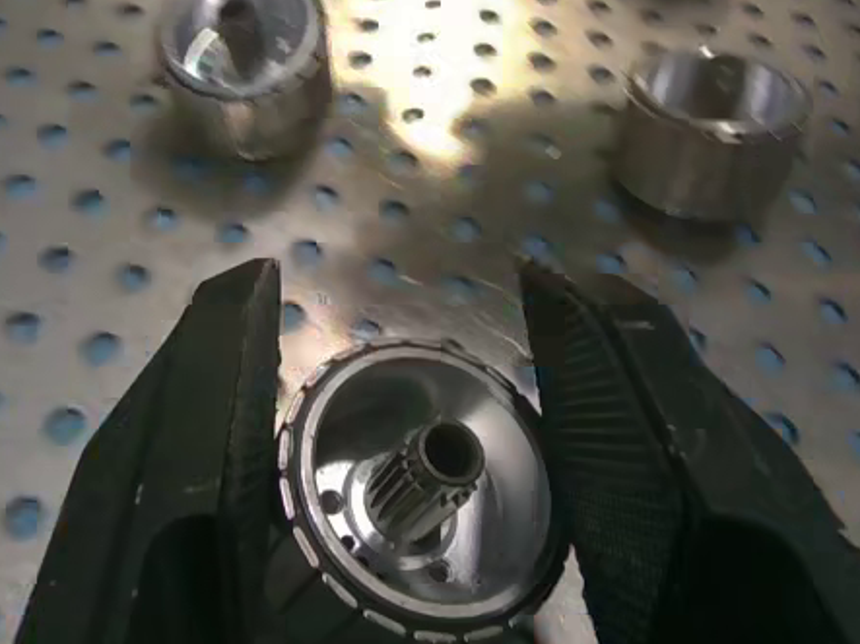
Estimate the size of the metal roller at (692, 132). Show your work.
Real size ≈ 3.5 cm
Edges: (622, 118), (794, 154)
Size in pixels = √((794 - 622)² + (154 - 118)²) = 176 px
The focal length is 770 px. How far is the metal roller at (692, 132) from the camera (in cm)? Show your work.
Distance = focal length · real size / size in pixels = 770 · 3.5 / 176 = 15.3 cm
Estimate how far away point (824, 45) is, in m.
0.213
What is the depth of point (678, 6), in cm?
22.0
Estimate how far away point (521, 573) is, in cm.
8.8
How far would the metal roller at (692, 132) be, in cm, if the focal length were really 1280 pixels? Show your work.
Distance = focal length · real size / size in pixels = 1280 · 3.5 / 176 = 25.5 cm
